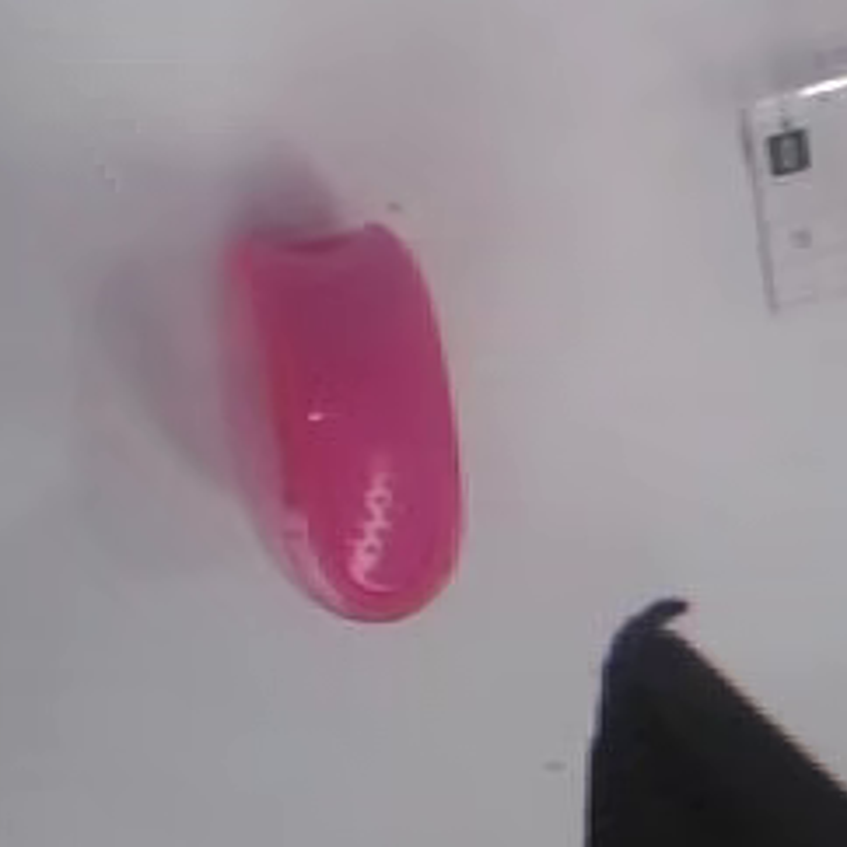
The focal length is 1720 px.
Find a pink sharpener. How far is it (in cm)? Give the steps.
Position in the image: (348, 456)
Endpoints: (324, 238), (367, 620)
Span in the image = √((367 - 324)² + (620 - 238)²) = 384 px
Actual span ≈ 4.0 cm
Depth = focal length × actual span / span in the image = 1720 × 4.0 / 384 = 17.9 cm
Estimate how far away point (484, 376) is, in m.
0.209
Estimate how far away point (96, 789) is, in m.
0.212
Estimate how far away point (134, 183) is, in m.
0.194
